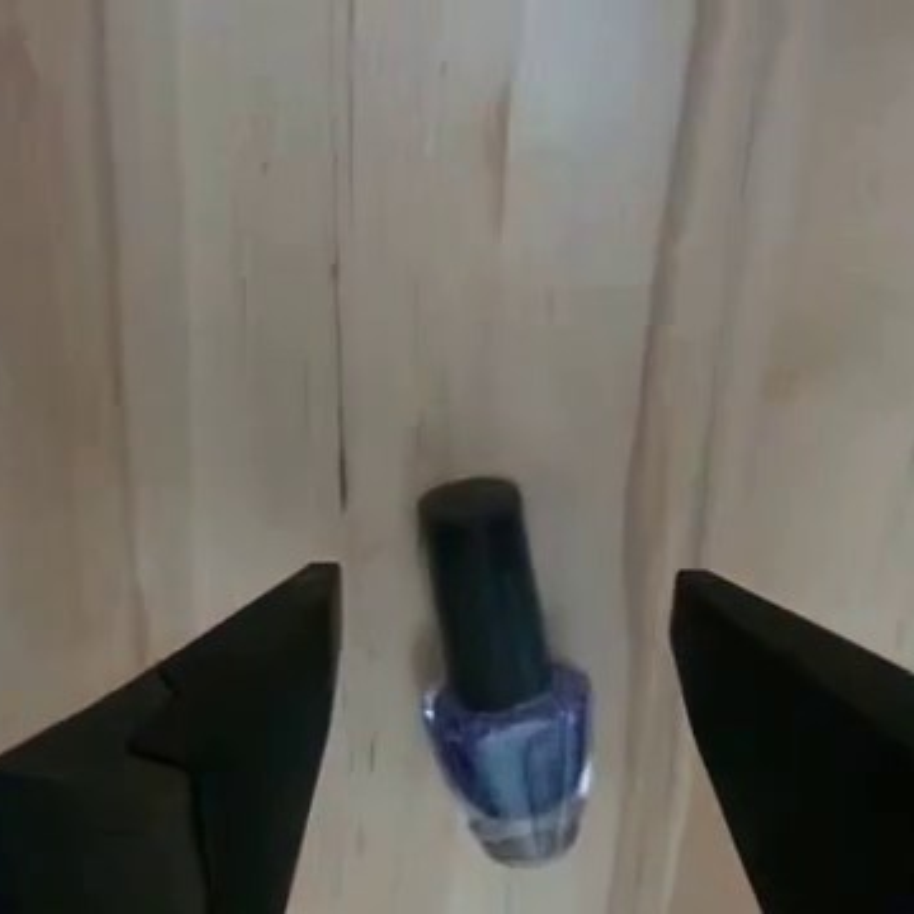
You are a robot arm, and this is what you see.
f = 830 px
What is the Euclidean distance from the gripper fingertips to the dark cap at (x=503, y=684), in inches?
0.8
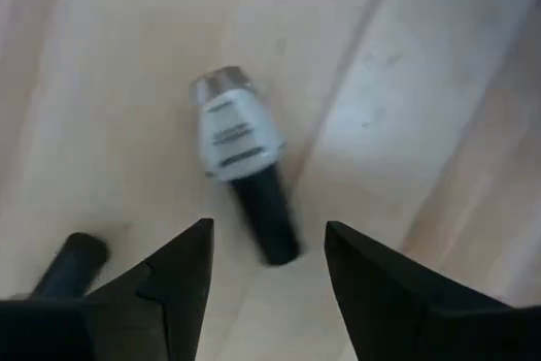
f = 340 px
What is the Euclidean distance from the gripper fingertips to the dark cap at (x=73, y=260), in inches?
2.6
